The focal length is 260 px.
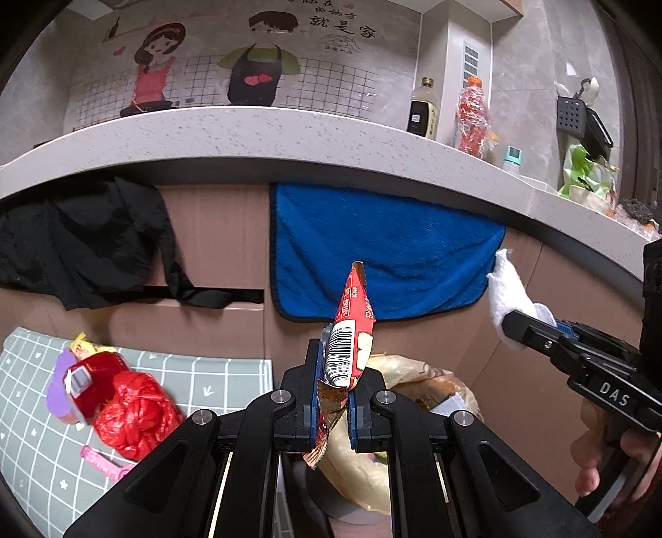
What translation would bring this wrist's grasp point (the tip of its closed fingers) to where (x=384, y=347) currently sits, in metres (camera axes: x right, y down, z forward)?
(0.087, 0.078, 0.275)

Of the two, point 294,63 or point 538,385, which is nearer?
point 538,385

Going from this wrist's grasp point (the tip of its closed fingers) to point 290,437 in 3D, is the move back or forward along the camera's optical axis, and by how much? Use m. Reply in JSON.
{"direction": "back", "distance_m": 0.066}

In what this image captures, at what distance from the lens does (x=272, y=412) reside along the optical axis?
0.229 feet

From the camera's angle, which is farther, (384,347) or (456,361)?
(456,361)

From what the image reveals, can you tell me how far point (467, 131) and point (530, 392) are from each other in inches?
23.39

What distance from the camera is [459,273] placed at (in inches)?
14.04

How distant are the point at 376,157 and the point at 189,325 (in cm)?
31.9

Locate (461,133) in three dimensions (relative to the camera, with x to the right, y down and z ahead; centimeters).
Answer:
(32.6, -36.6, 50.2)

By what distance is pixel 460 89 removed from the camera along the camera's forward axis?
54.7 centimetres

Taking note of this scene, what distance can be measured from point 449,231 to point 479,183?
0.081 metres

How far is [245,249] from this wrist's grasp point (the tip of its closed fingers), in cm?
19.5

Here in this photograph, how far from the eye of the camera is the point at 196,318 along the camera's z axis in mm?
310

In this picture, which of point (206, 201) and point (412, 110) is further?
point (412, 110)

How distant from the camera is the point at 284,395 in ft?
0.255

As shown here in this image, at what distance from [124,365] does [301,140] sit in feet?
1.121

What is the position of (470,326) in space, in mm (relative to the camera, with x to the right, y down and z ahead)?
(273, 93, 442)

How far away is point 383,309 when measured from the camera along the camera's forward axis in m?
0.353

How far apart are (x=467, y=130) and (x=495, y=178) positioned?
331 mm

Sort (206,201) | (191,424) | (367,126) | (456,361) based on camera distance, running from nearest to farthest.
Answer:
(191,424), (367,126), (206,201), (456,361)

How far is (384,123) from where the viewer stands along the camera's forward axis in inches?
29.53

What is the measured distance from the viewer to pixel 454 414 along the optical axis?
0.067m

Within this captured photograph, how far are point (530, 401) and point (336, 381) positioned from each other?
0.447m

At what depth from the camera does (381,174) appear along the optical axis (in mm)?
271

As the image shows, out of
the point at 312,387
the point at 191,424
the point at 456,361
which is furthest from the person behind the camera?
the point at 456,361

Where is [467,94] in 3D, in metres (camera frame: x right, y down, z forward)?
(0.349, -0.479, 0.456)

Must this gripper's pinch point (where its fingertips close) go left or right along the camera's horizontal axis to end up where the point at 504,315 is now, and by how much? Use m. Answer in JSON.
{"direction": "right", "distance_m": 0.118}
